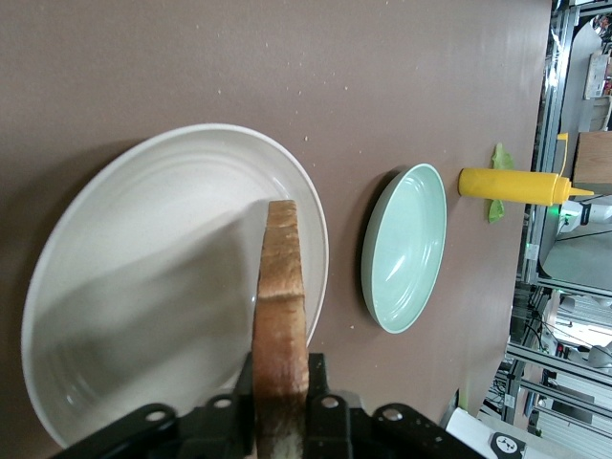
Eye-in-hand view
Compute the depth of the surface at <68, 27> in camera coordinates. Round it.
Approximately 16 centimeters.
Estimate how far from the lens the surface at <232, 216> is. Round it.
Approximately 24 centimeters.
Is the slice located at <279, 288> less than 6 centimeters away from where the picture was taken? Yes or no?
No.
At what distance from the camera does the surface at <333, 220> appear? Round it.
Approximately 35 centimeters.
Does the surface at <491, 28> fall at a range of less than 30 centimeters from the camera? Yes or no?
No.
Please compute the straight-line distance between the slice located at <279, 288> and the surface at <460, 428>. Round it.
Approximately 82 centimeters.
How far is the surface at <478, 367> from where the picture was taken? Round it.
Approximately 102 centimeters.
